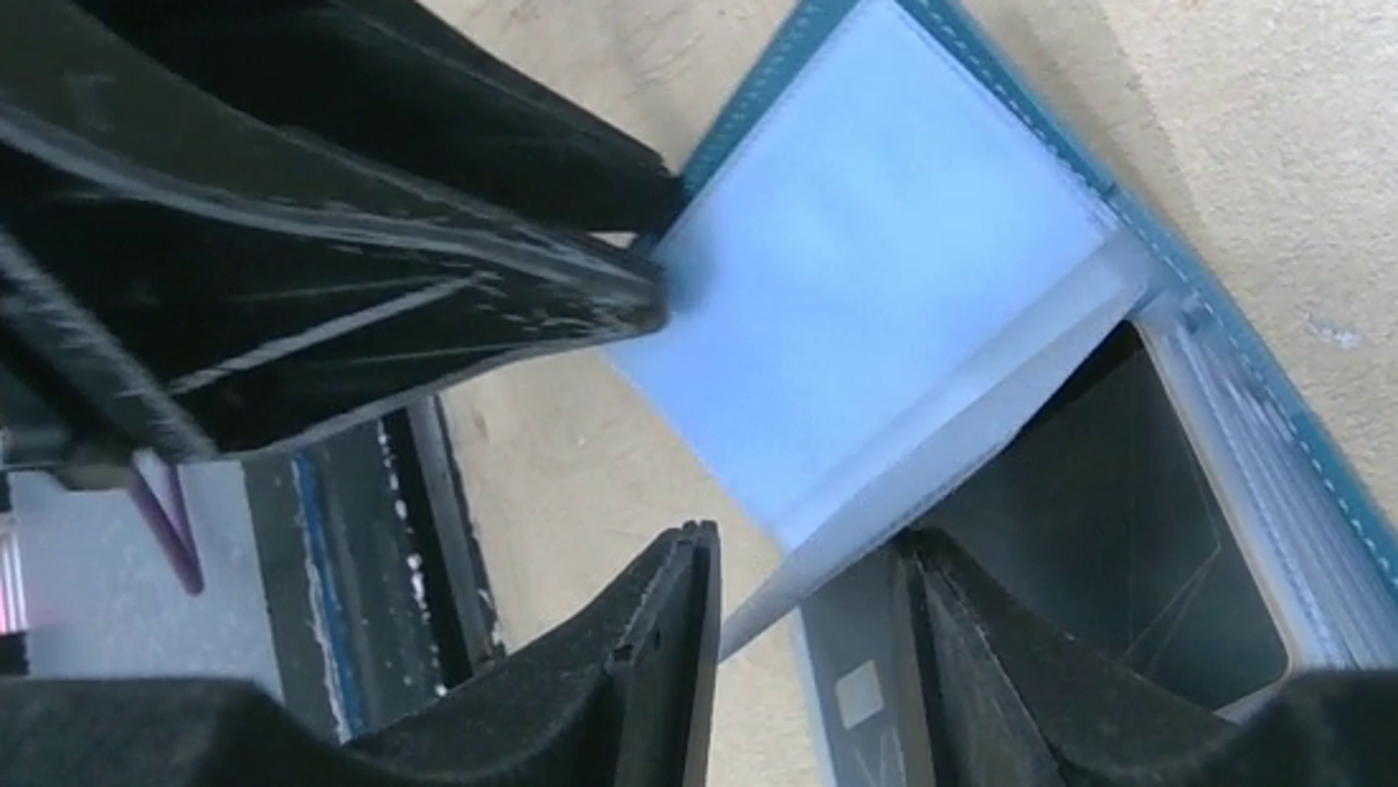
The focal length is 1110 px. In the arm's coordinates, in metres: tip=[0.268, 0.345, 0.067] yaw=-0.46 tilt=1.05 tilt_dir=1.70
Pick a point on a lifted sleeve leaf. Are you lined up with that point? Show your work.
Lifted sleeve leaf: at (998, 402)
Going straight down, the gripper lands at: (1029, 537)
Offset right in the image ≈ 0.005 m (measured parallel to the ground, though from here the point appears left of the landing spot)
Offset up in the image ≈ 0.023 m
Image right, in the arm's axes = (cos(yaw), sin(yaw)) = (cos(-0.46), sin(-0.46)) = (0.896, -0.444)
Image up, in the arm's axes = (-sin(yaw), cos(yaw)) = (0.444, 0.896)
Move = offset right · image right + offset up · image up = 0.005 · (0.896, -0.444) + 0.023 · (0.444, 0.896) = (0.015, 0.018) m
Target = tip + move = (0.268, 0.345) + (0.015, 0.018) = (0.283, 0.363) m
Length of the move = √(0.015² + 0.018²) = 0.023 m
Lined up (within 0.02 m)? 0.023 ≥ 0.02, so no
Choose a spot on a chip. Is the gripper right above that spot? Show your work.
Chip: at (858, 691)
Going straight down, the gripper lands at: (1029, 537)
Offset right in the image ≈ -0.028 m
Offset up in the image ≈ -0.029 m
Image right, in the arm's axes = (cos(yaw), sin(yaw)) = (cos(-0.46), sin(-0.46)) = (0.896, -0.444)
Image up, in the arm's axes = (-sin(yaw), cos(yaw)) = (0.444, 0.896)
Move = offset right · image right + offset up · image up = -0.028 · (0.896, -0.444) + (-0.029) · (0.444, 0.896) = (-0.038, -0.014) m
Target = tip + move = (0.268, 0.345) + (-0.038, -0.014) = (0.230, 0.331) m
Length of the move = √((-0.038)² + (-0.014)²) = 0.040 m
Lined up (within 0.02 m)? 0.040 ≥ 0.02, so no
